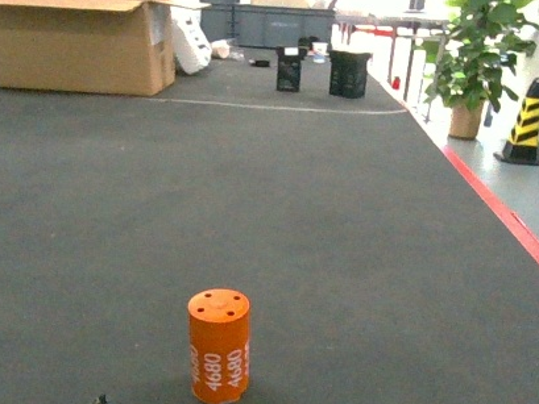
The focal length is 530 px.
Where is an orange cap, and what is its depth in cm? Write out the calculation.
Pixel: (222, 345)
Endpoints: (189, 347), (249, 347)
Apparent size = 249 - 189 = 60 px
Actual size: about 4.3 cm
Distance from the camera = focal length * actual size / apparent size = 530 * 4.3 / 60 = 38.0 cm
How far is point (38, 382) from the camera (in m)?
0.41
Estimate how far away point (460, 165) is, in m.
0.92
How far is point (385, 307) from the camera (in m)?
0.51
